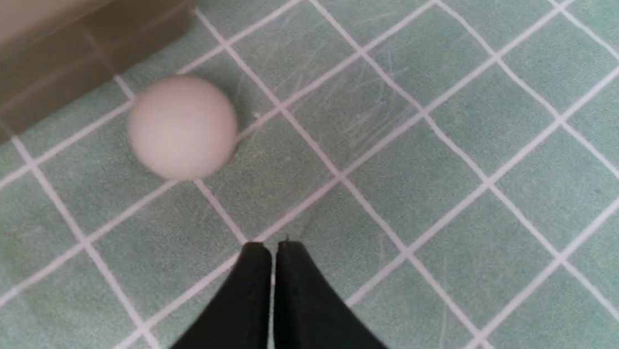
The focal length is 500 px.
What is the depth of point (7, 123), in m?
0.183
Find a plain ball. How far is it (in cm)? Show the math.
Position in the image: (183, 118)
Edge pixels: (129, 128), (236, 128)
Apparent size = 236 - 129 = 107 px
Real size ≈ 4.0 cm
Depth = focal length * real size / apparent size = 500 * 4.0 / 107 = 18.7 cm
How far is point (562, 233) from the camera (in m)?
0.206
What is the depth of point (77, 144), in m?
0.204
